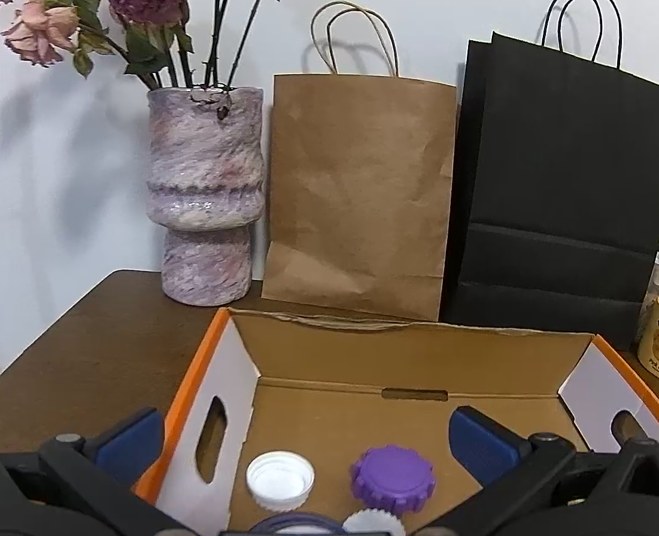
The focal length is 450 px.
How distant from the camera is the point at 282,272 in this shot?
0.517 meters

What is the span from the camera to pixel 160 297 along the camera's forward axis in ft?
1.642

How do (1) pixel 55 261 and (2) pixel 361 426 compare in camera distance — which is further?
(1) pixel 55 261

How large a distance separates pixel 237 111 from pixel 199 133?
45 mm

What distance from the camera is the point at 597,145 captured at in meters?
0.402

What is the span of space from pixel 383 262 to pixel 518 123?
21.0 centimetres

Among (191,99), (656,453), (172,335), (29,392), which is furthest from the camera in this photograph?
(172,335)

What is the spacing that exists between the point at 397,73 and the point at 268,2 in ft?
0.584

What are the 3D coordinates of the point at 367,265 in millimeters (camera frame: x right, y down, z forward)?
(42, -4, 495)

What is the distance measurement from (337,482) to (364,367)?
0.109 m

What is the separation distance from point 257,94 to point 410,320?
0.981 feet

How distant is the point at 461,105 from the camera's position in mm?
489

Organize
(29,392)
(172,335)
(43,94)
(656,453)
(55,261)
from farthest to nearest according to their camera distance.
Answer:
(55,261) → (43,94) → (172,335) → (29,392) → (656,453)

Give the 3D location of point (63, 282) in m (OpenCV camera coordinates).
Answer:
(-0.417, 0.017, 0.614)

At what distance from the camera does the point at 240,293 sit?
1.669 ft

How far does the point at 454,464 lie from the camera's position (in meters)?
0.292

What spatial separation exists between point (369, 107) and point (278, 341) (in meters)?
0.269

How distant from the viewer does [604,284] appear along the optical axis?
44.7 centimetres

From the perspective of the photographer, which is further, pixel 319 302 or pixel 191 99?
pixel 319 302

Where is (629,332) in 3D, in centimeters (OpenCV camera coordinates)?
(37.6, 7.3, 46.2)

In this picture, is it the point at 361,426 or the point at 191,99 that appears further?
the point at 191,99

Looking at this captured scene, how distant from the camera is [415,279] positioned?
49.4cm

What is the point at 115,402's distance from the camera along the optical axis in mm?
319
